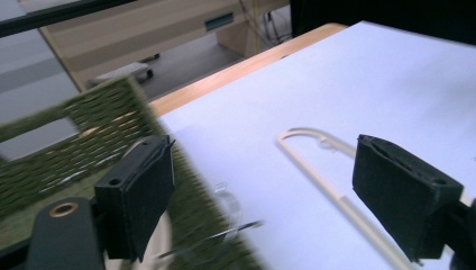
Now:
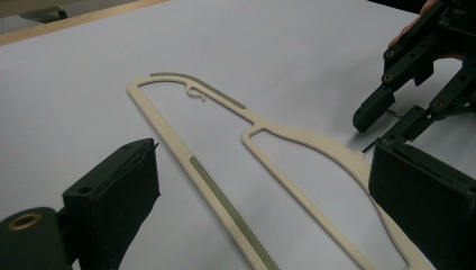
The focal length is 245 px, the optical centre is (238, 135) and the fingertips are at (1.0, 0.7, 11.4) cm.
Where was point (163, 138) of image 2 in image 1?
[317, 182]
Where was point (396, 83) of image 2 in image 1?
out of view
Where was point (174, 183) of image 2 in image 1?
[331, 219]
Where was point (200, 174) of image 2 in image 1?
[351, 211]
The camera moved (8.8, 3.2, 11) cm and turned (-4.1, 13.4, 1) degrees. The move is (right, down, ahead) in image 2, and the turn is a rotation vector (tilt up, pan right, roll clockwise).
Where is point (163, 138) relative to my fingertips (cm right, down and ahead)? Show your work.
In image 1: (317, 182)
Lens distortion: small
Without the rotation = (317, 182) rotated by (4.1, -13.4, -1) degrees = (257, 161)
Shift in x = 257 - 163 = 94 px
Pixels from centre = 257 - 238 = 19 px
Depth = (focal length * move right - pixels from centre * move ahead) / shift = (245 * 8.8 - 19 * 11) / 94 = (2156 - 209) / 94 = 1947 / 94 = 20.7 cm
Right of the camera = (x - centre x) * depth / focal length = (163 - 238) * 20.7 / 245 = -6.3 cm
Down from the camera = (y - centre y) * depth / focal length = (138 - 135) * 20.7 / 245 = 0.3 cm
From the fingertips = (right, down, depth) - fingertips = (-6.3, 0.3, 20.7) - (1.0, 0.7, 11.4) = (-7.3, -0.4, 9.3) cm
Between the fingers? no
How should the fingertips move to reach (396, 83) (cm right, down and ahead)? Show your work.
In image 1: out of view, so can't triangulate
Depth: about 20.6 cm
Right of the camera: about 13.5 cm
Down from the camera: about -4.4 cm
From the fingertips = (right, down, depth) - fingertips = (13.5, -4.4, 20.6) - (1.0, 0.7, 11.4) = (12.5, -5.1, 9.2) cm
Between the fingers? no
